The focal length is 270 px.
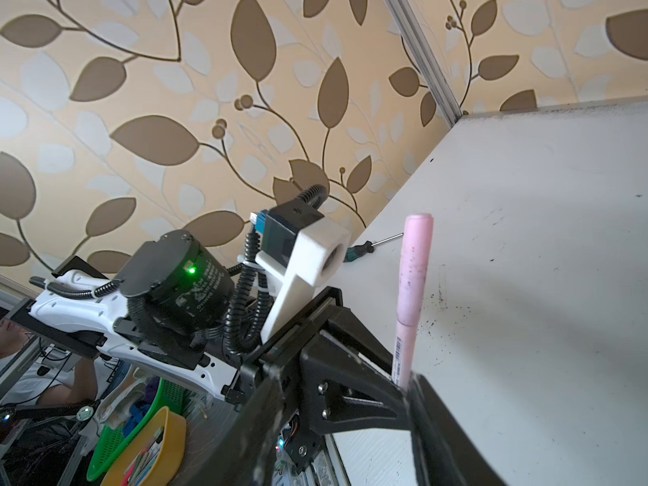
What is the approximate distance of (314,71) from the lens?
2.145ft

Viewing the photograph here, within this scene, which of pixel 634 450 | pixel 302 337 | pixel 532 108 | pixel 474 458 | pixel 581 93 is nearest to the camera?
pixel 474 458

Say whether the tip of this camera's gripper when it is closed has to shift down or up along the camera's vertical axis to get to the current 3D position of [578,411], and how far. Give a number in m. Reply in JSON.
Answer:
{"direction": "down", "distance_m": 0.111}

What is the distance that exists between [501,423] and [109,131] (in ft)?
2.60

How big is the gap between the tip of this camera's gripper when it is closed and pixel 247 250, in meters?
0.12

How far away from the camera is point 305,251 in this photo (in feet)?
0.51

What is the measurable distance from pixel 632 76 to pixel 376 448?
0.69 meters

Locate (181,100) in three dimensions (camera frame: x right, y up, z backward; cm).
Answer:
(-29.9, 28.3, -59.3)

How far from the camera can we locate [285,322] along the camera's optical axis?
0.651ft

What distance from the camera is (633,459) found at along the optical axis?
218 mm

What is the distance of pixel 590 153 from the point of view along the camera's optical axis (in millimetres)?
403

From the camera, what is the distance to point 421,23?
2.150 ft

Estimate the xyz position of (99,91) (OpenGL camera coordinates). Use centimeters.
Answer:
(-42.9, 27.3, -54.9)

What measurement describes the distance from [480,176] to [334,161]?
0.36 m

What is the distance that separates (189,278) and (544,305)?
15.90 inches

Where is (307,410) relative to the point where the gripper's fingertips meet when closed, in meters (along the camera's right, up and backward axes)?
(-0.017, -0.059, -0.094)

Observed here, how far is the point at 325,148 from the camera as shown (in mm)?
717

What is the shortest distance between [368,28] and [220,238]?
61.7 centimetres

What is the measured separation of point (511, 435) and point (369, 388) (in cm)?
24.4

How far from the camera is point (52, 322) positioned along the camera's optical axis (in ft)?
1.10

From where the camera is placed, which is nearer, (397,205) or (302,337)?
(302,337)

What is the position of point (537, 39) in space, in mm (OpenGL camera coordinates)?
(406, 364, -479)

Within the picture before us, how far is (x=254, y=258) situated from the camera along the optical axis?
0.628 feet

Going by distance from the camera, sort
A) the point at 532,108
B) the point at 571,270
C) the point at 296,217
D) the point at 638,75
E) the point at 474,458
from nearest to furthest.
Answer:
the point at 474,458 → the point at 296,217 → the point at 571,270 → the point at 638,75 → the point at 532,108

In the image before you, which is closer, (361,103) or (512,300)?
(512,300)

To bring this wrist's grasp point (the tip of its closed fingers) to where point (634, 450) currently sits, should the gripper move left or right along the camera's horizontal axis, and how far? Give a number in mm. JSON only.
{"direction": "right", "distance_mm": 264}

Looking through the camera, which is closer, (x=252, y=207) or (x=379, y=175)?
(x=252, y=207)
